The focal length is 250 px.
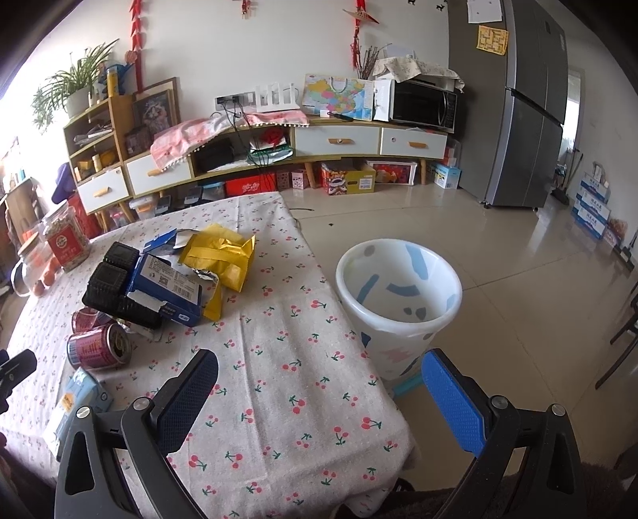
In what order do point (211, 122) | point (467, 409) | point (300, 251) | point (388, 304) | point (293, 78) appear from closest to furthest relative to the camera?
point (467, 409)
point (300, 251)
point (388, 304)
point (211, 122)
point (293, 78)

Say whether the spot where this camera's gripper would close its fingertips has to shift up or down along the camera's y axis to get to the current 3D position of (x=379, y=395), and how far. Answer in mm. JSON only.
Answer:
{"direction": "down", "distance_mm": 69}

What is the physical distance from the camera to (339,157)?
121.7 centimetres

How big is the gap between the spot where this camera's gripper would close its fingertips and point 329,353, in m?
0.122

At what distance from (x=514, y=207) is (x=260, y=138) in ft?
5.870

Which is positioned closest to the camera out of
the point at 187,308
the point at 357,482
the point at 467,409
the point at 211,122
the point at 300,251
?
the point at 467,409

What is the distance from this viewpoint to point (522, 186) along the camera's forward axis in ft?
3.837

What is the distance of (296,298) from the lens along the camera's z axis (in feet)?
0.994

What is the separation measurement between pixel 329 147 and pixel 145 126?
3.631 feet

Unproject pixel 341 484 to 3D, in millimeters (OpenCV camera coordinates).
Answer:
(16, 158, 144)

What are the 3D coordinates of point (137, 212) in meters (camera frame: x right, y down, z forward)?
(-1.077, -0.402, 1.115)

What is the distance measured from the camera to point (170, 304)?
0.758 ft

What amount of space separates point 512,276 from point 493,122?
0.957 meters

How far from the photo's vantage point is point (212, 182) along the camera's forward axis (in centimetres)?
117.4

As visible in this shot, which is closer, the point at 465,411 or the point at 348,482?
the point at 465,411

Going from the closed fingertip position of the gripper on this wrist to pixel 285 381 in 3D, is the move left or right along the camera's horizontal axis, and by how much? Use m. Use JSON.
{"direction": "left", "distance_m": 0.034}

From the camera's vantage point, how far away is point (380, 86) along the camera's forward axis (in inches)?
40.92

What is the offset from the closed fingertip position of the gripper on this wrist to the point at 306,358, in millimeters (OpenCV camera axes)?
(-16, 41, 111)

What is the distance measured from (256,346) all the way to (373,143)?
1308mm

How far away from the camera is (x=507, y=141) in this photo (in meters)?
0.927

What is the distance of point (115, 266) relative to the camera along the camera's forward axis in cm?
22.8

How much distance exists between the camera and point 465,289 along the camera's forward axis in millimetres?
754

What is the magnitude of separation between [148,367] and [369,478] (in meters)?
0.251

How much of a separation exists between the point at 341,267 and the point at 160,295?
242 millimetres

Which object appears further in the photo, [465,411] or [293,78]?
[293,78]

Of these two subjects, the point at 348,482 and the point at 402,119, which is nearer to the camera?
the point at 348,482

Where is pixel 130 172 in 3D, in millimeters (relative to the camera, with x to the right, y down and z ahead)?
(-1007, -574, 915)
